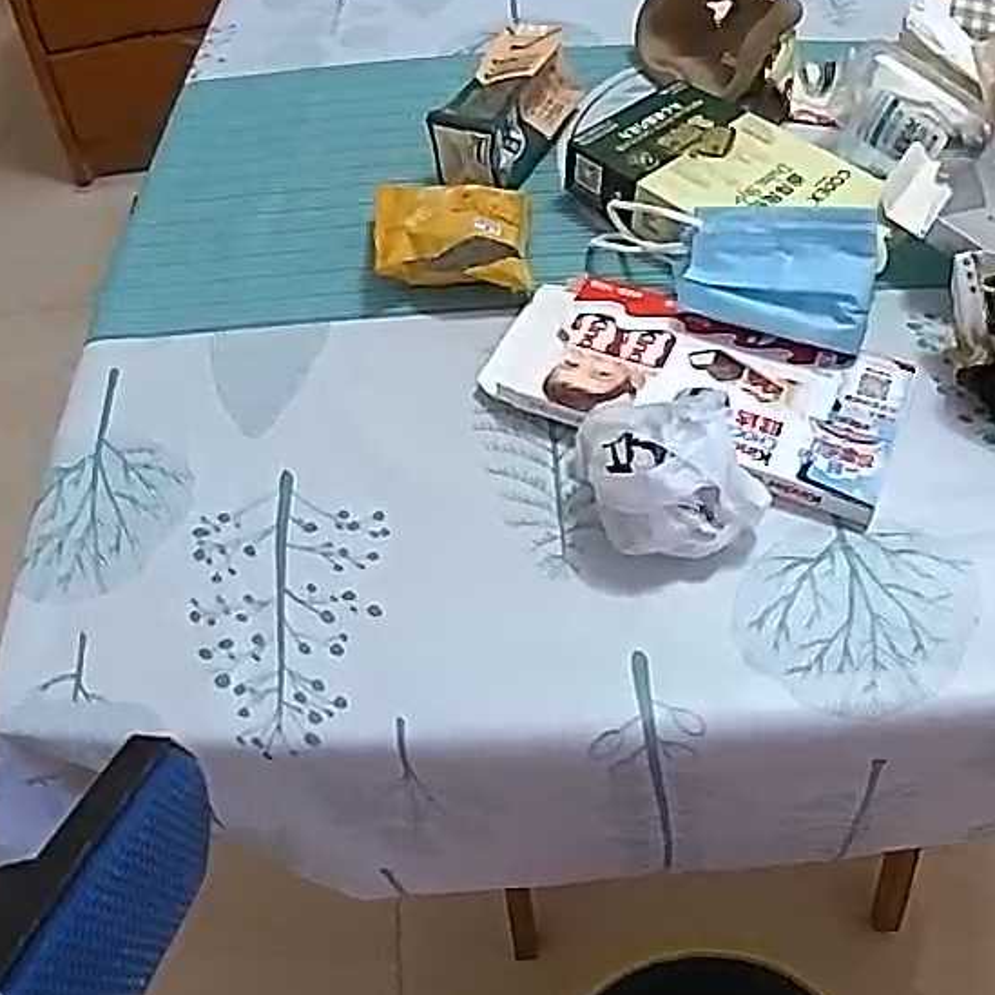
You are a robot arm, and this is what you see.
To make the centring error on the blue face mask worse, should the camera be rotated right or left?
Answer: Left.
Is the right half of the image free of the blue face mask?
Answer: No.
Starting from the middle of the photo, should the arm slide left or right to touch the crumpled white plastic bag at x=673, y=473?
Answer: Right.
